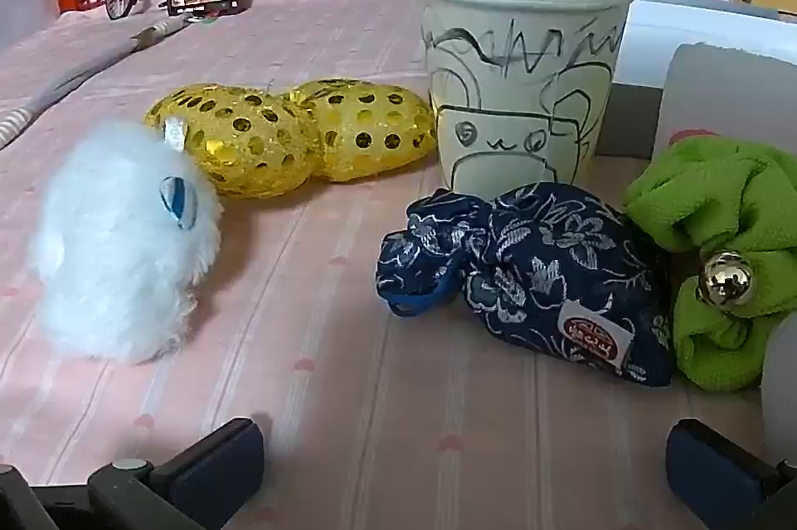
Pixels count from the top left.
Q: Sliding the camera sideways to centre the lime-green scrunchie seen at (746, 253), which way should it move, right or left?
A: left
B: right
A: B
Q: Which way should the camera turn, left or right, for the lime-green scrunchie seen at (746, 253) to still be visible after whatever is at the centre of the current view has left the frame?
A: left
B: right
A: B
